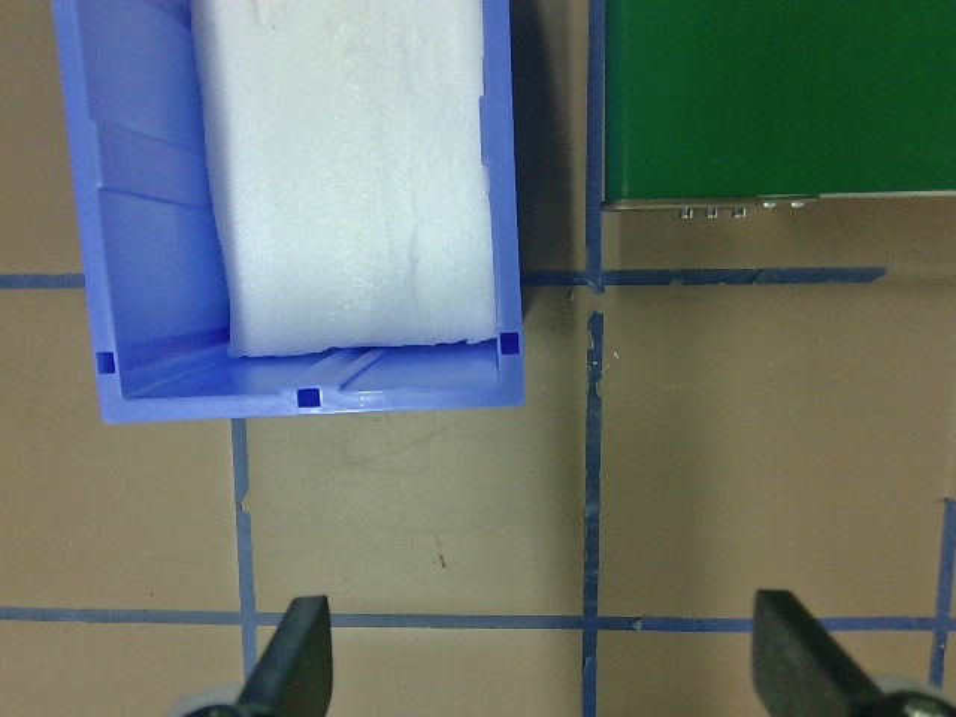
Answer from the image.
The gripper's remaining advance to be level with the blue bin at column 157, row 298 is 20.4 cm.
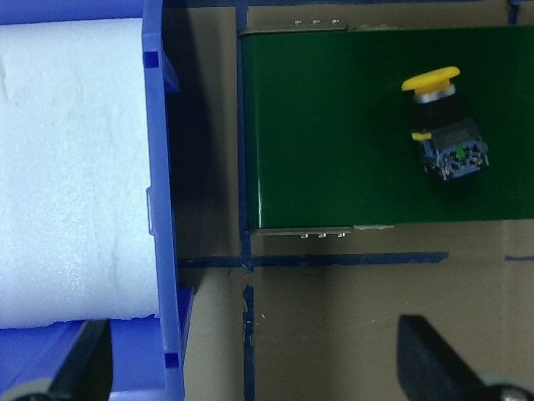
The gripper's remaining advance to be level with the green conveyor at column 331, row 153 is 19.9 cm.
